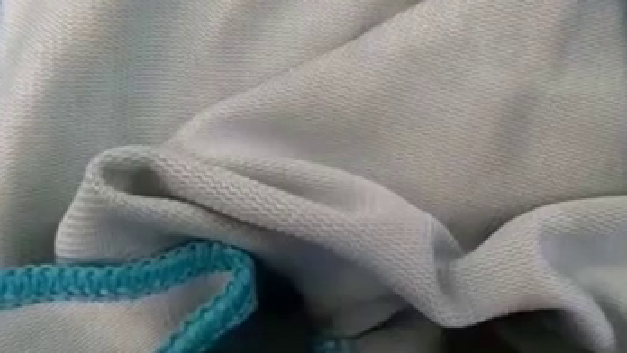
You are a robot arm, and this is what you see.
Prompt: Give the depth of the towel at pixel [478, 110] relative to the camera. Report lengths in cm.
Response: 8.8 centimeters

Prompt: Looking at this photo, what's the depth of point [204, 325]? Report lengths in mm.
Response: 83 millimeters

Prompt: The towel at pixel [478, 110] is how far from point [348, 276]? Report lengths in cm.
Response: 3.2 centimeters

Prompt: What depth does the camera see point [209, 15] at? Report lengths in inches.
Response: 3.5 inches

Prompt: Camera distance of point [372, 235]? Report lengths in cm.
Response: 8.0 centimeters

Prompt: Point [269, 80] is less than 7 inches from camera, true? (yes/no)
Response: yes

